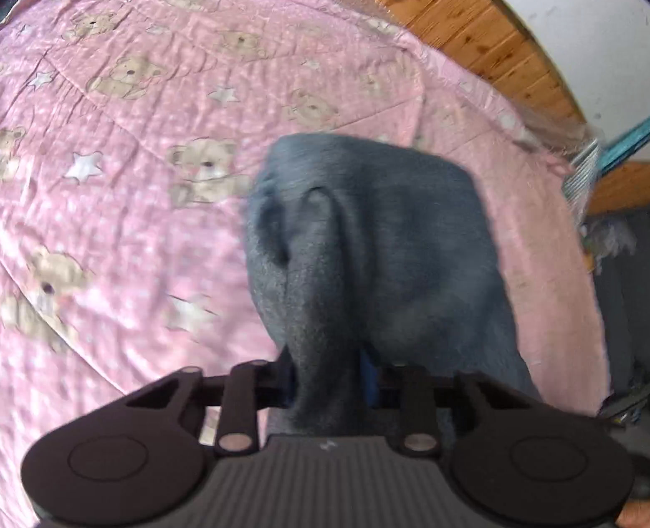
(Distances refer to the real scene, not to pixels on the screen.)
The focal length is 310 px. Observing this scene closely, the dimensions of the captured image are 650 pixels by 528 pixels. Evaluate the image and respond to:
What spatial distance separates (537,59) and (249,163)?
29.58 inches

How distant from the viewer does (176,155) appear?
7.31 inches

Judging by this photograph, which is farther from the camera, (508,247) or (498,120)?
(498,120)

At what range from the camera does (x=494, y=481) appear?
0.041 m

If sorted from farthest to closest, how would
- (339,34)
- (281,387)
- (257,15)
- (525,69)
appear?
(525,69) → (339,34) → (257,15) → (281,387)

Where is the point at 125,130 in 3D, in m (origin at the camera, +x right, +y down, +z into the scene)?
(-0.140, -0.096, 0.170)

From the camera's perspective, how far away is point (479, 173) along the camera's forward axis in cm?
43.0

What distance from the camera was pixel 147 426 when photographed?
56mm

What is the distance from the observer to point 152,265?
15.4 cm

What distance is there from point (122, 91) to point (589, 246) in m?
1.916

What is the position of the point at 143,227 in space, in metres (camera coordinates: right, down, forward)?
(-0.106, -0.022, 0.158)

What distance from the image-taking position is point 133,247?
0.151 metres

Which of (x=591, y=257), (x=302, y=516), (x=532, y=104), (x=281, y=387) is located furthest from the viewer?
(x=591, y=257)

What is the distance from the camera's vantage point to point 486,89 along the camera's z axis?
1.816 feet

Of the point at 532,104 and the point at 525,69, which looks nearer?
the point at 525,69

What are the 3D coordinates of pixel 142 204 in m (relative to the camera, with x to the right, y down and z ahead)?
(-0.110, -0.037, 0.162)

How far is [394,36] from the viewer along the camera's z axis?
0.445 metres

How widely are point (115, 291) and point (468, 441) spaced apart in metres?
0.167

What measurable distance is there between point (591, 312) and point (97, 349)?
0.960 m

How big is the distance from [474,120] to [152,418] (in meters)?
0.671

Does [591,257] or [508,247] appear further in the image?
[591,257]

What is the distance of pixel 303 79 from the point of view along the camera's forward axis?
0.940ft

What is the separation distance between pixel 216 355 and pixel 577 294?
0.756 meters
